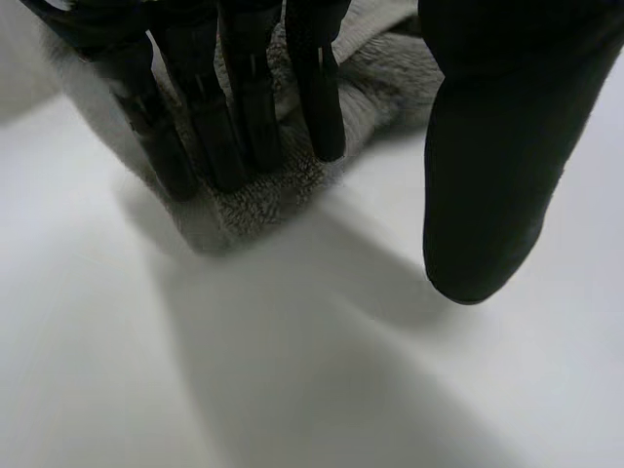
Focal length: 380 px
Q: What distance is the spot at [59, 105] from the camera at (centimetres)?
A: 50.6cm
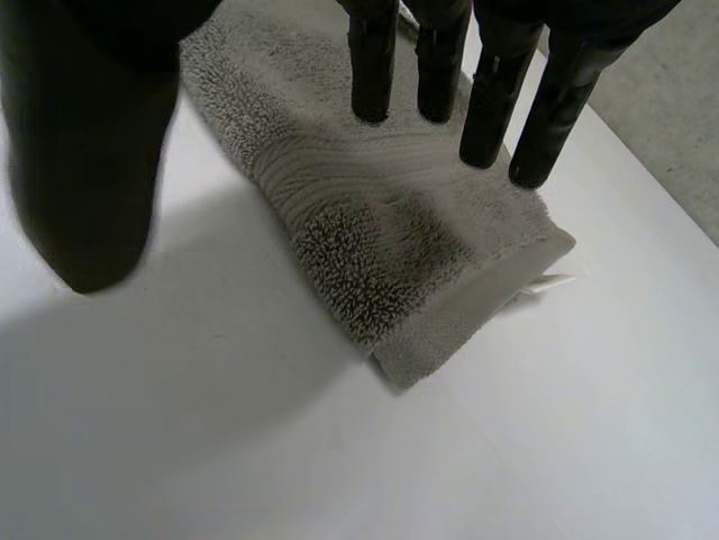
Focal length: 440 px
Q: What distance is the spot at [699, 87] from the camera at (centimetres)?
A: 51.6cm
